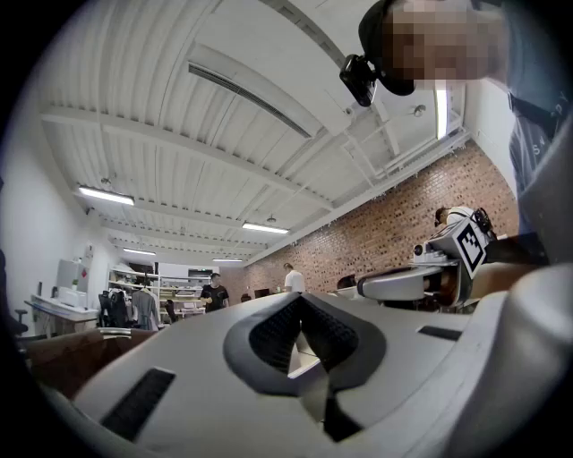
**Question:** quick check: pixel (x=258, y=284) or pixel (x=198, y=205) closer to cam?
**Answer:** Pixel (x=198, y=205)

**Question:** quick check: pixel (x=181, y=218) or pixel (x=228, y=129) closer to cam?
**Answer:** Pixel (x=228, y=129)

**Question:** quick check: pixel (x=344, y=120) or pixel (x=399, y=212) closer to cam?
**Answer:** Pixel (x=344, y=120)

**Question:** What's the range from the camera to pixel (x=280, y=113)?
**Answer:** About 1.06 metres

